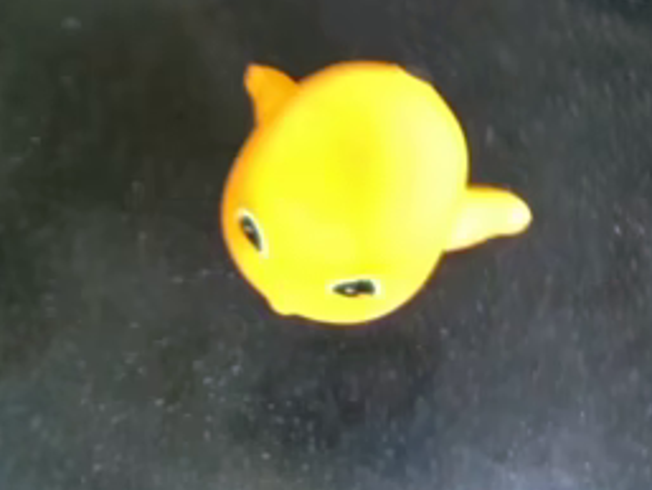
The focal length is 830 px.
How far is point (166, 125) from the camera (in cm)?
34.7
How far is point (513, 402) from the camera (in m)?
0.300
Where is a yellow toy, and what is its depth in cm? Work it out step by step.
Position in the image: (353, 201)
Opposite edges: (228, 245), (449, 110)
Size in pixels = sqrt((449 - 228)^2 + (245 - 110)^2) = 259 px
Actual size: about 6.7 cm
Distance = focal length * actual size / size in pixels = 830 * 6.7 / 259 = 21.5 cm
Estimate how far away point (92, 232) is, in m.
0.338
